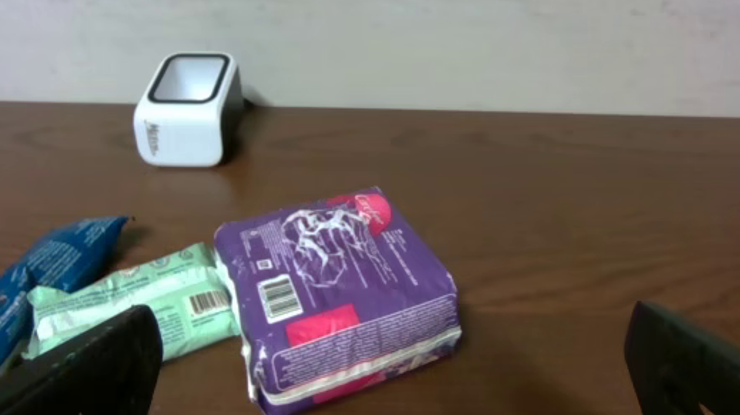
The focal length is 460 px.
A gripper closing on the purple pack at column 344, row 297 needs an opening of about 11.8 centimetres.
